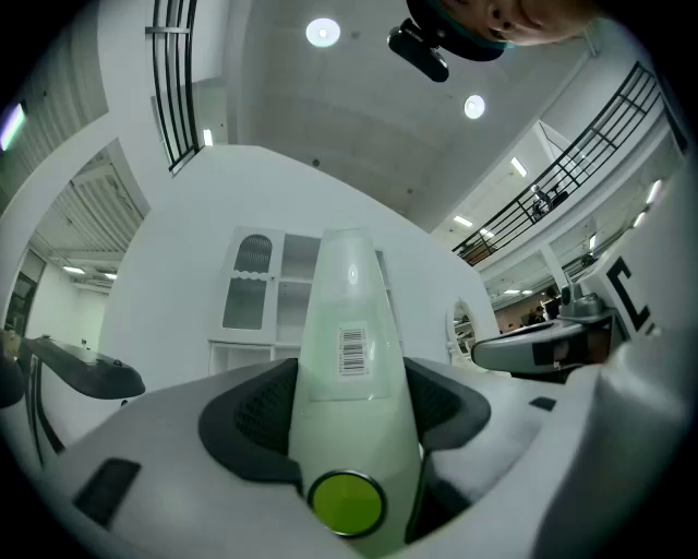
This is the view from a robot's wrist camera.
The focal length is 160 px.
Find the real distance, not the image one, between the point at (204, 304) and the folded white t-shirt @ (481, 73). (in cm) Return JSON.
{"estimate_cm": null}
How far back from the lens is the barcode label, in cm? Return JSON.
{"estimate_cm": 8}
